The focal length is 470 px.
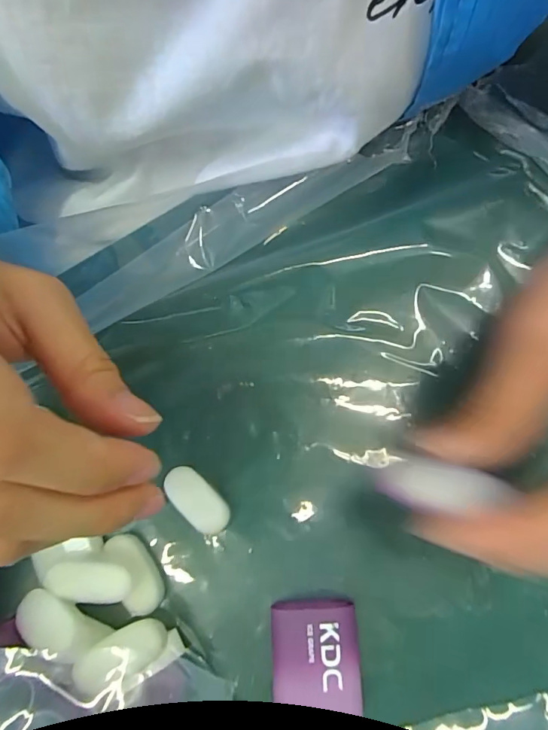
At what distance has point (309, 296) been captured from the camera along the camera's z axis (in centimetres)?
22.7

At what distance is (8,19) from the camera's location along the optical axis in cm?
16.7

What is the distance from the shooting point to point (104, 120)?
0.202m

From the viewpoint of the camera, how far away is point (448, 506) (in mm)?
145

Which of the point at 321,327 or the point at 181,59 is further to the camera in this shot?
the point at 321,327

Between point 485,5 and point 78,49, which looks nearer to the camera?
point 485,5

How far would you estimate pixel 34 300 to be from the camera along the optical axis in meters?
0.147

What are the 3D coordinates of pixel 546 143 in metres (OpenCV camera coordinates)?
(0.148, -0.120, 0.254)

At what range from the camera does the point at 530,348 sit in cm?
14.9

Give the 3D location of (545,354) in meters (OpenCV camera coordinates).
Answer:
(0.084, -0.003, 0.145)

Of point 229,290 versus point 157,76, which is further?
point 229,290

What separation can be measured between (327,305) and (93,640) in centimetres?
17.0

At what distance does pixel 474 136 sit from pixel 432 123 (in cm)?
3.0

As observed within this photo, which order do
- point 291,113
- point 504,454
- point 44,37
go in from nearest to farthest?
1. point 504,454
2. point 44,37
3. point 291,113

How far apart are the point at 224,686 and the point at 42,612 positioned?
0.079 meters

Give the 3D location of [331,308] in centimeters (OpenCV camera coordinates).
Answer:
(2.8, -2.7, 22.9)

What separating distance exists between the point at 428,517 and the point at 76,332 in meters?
0.127

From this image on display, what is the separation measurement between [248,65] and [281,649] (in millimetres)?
226

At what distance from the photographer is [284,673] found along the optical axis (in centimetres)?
18.3

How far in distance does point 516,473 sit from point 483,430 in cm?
1.7

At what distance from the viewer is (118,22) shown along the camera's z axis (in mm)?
170

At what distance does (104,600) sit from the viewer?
18.7 centimetres

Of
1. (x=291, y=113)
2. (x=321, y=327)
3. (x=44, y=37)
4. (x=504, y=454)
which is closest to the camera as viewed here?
(x=504, y=454)
